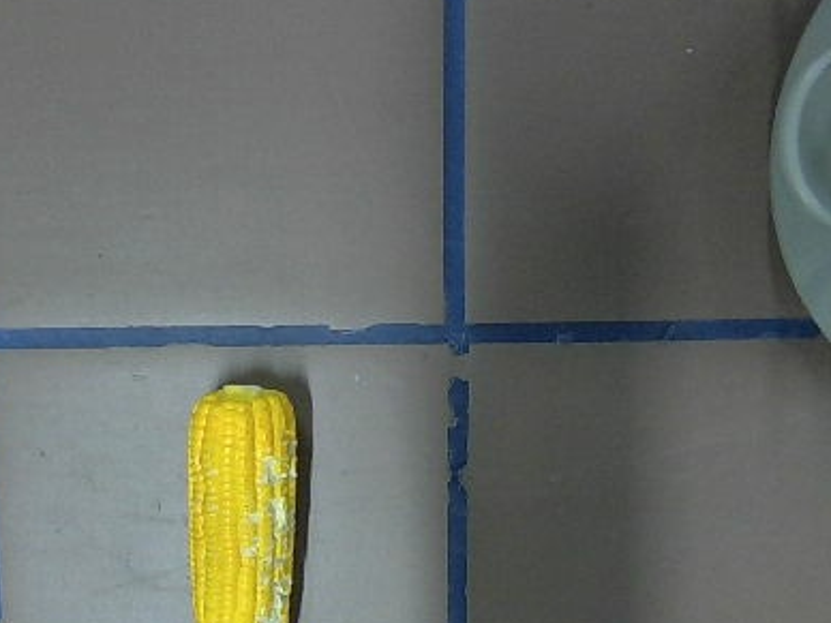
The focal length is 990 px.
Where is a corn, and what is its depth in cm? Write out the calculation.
Location: (243, 566)
Edges: (188, 567), (296, 570)
Apparent size = √((296 - 188)² + (570 - 567)²) = 108 px
True size ≈ 5.1 cm
Distance from the camera = focal length × true size / apparent size = 990 × 5.1 / 108 = 46.8 cm
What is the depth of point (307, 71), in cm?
46.7
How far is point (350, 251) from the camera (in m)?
0.481
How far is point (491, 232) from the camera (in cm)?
47.8
